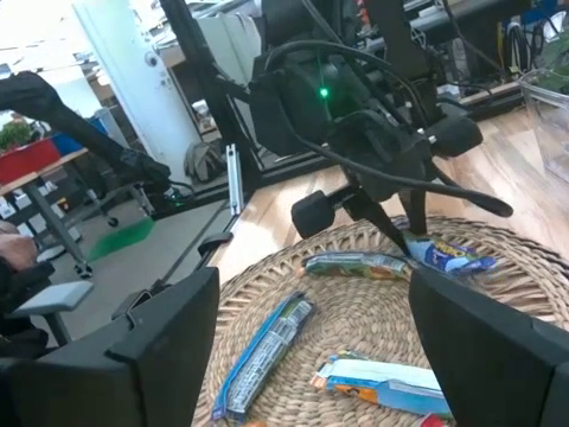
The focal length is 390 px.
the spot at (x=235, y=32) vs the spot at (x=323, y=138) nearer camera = the spot at (x=323, y=138)
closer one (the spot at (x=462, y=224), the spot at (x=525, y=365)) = the spot at (x=525, y=365)
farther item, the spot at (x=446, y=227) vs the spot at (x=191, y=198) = the spot at (x=191, y=198)
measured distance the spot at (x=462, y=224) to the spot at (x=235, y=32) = 3.658 metres
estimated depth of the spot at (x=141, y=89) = 3.364 metres
